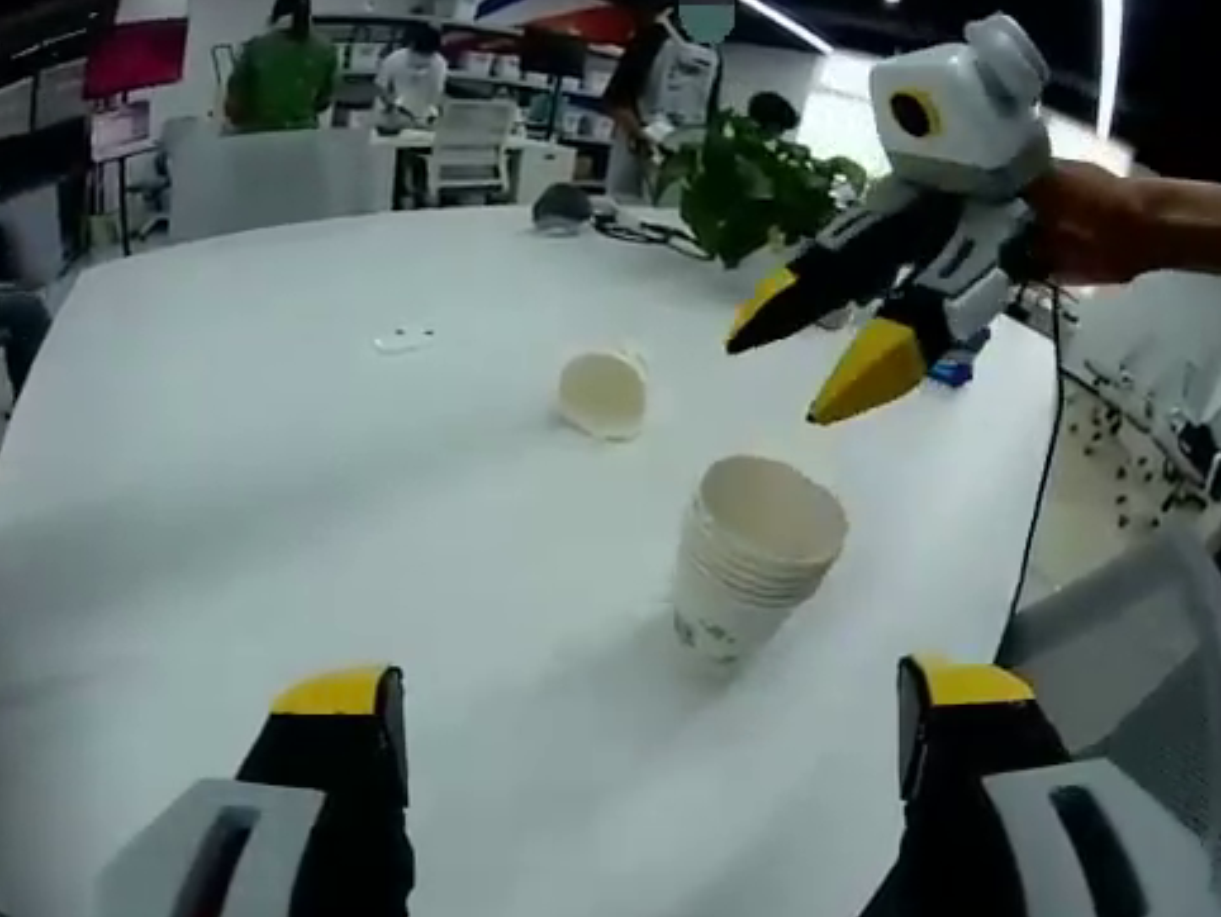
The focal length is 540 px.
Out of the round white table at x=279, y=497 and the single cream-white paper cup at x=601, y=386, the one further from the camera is the single cream-white paper cup.
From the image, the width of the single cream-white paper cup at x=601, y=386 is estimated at 7.4 cm.
